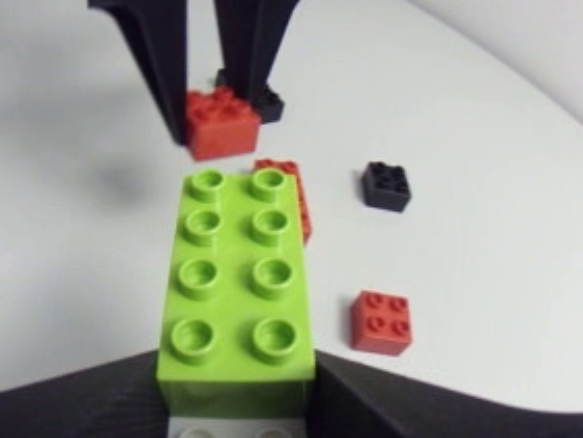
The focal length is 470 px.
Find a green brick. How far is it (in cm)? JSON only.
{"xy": [235, 364], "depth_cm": 9.5}
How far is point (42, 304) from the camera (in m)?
0.249
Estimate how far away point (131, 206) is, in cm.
30.6
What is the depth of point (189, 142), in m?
0.209
